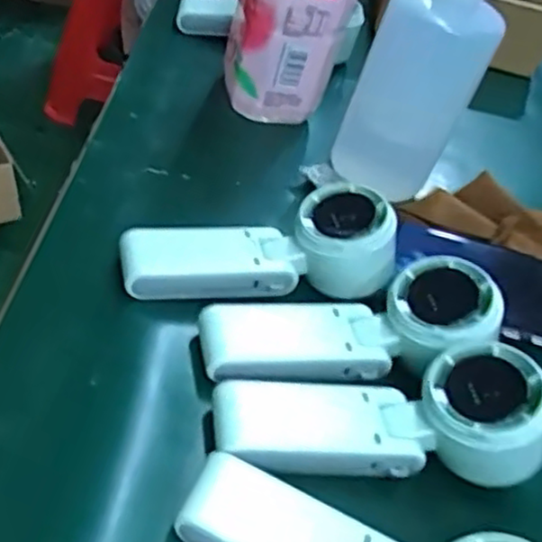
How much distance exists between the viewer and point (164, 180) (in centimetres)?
49.1

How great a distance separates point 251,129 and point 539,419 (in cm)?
32.5

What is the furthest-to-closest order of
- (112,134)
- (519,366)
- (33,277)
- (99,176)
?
(112,134), (99,176), (33,277), (519,366)

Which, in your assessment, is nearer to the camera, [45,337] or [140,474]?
[140,474]

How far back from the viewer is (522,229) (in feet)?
1.732

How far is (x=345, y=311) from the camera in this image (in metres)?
0.415

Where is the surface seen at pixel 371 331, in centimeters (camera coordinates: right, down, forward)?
(5.5, 3.4, 40.8)

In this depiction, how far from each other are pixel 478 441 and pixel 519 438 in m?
0.018

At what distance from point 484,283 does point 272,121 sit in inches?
9.53

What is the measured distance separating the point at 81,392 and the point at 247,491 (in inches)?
3.84

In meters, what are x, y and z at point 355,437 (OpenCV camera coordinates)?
(0.040, 0.081, 0.359)

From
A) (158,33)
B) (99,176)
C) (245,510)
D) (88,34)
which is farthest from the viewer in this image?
(88,34)

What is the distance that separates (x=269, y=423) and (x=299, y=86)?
293 millimetres

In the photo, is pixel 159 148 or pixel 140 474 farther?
pixel 159 148

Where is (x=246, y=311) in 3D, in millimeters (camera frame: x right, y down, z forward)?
(-15, 23, 398)

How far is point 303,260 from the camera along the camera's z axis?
433 mm

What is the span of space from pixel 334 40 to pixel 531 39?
0.301 meters

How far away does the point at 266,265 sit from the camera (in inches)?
16.52

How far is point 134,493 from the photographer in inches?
12.85

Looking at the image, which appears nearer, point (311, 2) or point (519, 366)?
point (519, 366)

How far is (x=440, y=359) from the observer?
1.234 feet

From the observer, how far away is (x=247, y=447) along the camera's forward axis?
338 mm

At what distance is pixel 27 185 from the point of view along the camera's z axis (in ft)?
4.554
